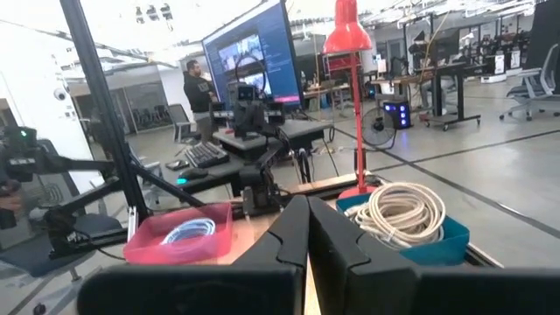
3D dist the surface at (511, 193) to the surface at (249, 216) (feet): 8.9
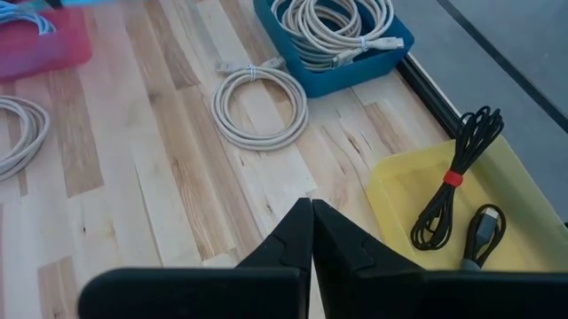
3D dist the surface at (0, 216) to the surface at (474, 176) (feet): 2.1
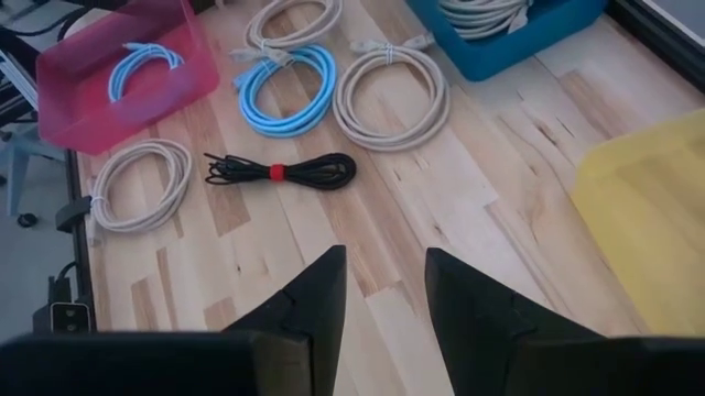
3D dist the surface at (86, 315) to the surface at (641, 33) (feet): 2.4
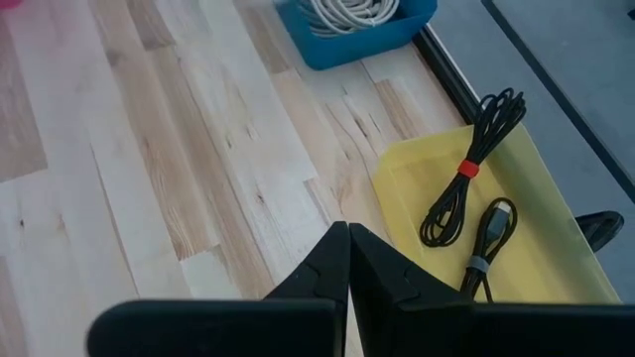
3D dist the surface at (293, 170) to the surface at (119, 130) (feet): 0.7
